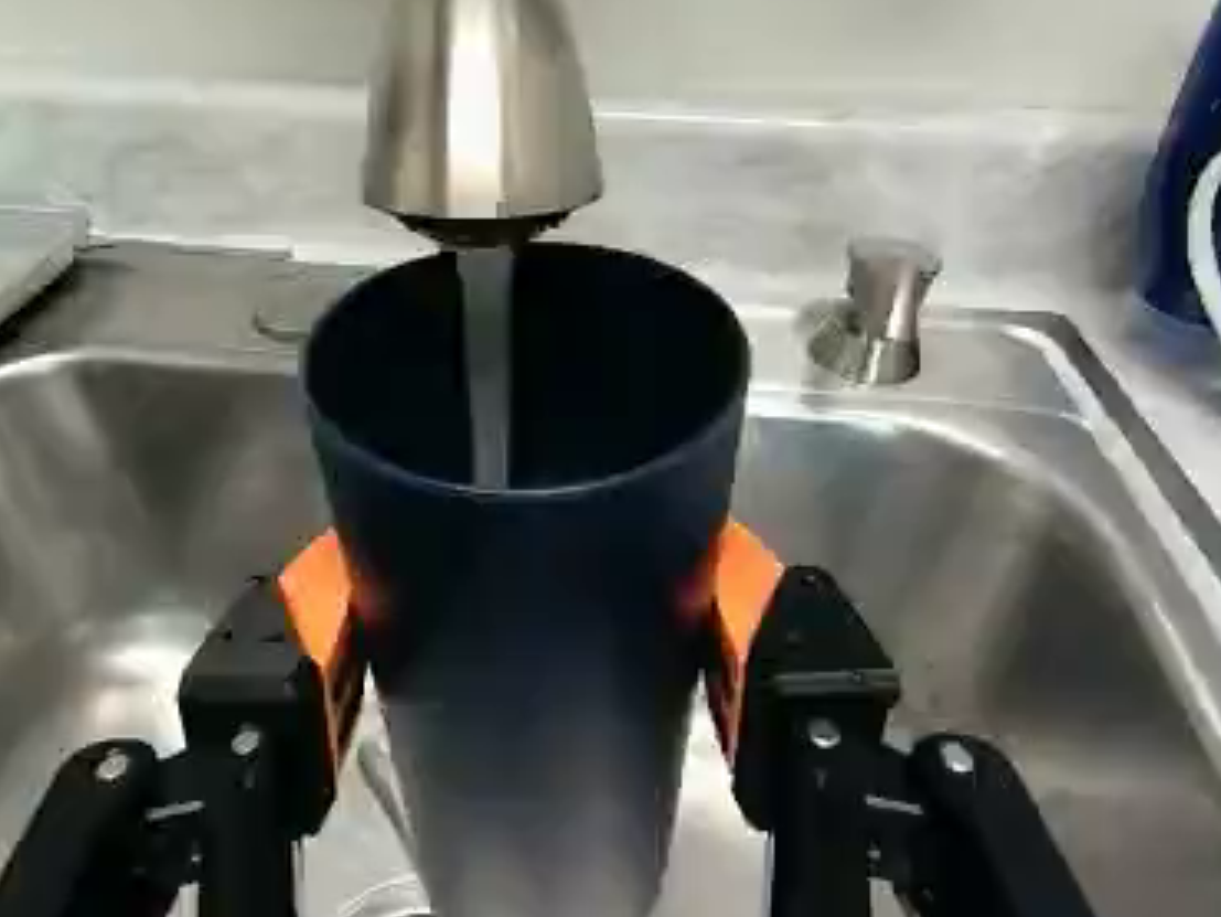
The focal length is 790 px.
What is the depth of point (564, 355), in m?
0.176
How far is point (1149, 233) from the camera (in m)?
0.382
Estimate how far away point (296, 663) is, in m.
0.134
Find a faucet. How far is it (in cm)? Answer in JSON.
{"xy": [478, 147], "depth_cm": 15.2}
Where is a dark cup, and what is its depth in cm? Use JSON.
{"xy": [537, 610], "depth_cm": 12.0}
